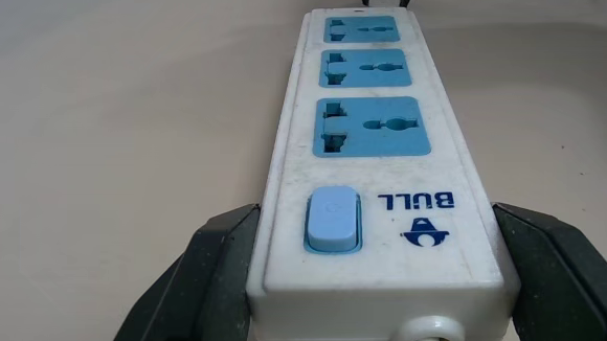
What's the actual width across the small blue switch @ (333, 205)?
Around 1.1 centimeters
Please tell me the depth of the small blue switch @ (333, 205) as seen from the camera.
Around 9.3 centimeters
